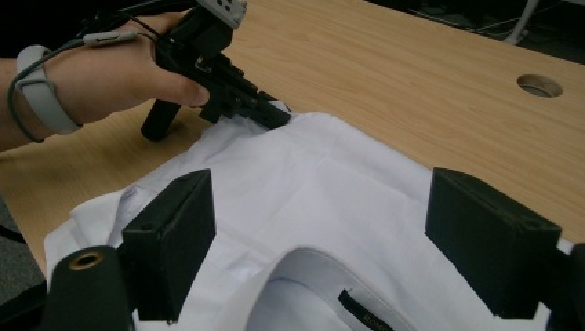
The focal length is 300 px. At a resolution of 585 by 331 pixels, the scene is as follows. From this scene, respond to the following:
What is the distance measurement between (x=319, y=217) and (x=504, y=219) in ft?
0.636

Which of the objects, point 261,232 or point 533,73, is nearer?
point 261,232

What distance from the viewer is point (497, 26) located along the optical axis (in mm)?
1807

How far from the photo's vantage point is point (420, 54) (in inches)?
16.93

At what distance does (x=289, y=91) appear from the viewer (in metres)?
0.380

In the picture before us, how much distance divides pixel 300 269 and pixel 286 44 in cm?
36.0

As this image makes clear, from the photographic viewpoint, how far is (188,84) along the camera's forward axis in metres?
0.244

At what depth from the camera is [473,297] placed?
209 millimetres

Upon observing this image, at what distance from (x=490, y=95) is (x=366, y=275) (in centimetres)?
28.7

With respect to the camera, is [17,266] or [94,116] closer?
[94,116]

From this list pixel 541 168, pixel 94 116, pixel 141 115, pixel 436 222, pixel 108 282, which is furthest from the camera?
pixel 141 115

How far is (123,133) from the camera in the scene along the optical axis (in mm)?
338

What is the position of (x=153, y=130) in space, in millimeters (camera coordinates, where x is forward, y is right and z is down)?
(313, -144, -37)

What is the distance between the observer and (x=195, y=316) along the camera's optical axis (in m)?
0.208

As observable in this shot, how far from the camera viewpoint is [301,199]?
10.55 inches

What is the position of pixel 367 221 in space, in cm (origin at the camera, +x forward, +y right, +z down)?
(25.1, 6.3, 4.7)

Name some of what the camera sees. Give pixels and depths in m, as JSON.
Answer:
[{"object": "collar", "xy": [304, 272], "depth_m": 0.210}]

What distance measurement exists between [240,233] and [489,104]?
322 mm
